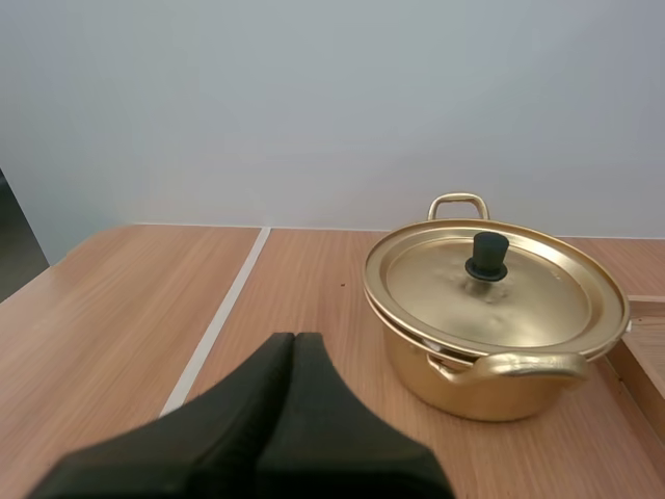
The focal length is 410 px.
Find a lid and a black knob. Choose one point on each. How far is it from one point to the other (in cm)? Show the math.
Lid: pixel (483, 286), depth ≈ 26.6 cm
Black knob: pixel (485, 265), depth ≈ 26.9 cm
Offset in the image plane ≈ 1.4 cm
Depth offset = 26.9 - 26.6 = 0.3 cm
Distance = sqrt(offset in the image plane^2 + depth offset^2) = sqrt(1.4^2 + 0.3^2) = 1.4 cm
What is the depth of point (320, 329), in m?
0.35
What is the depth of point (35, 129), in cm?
47.7
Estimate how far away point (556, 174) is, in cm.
44.4
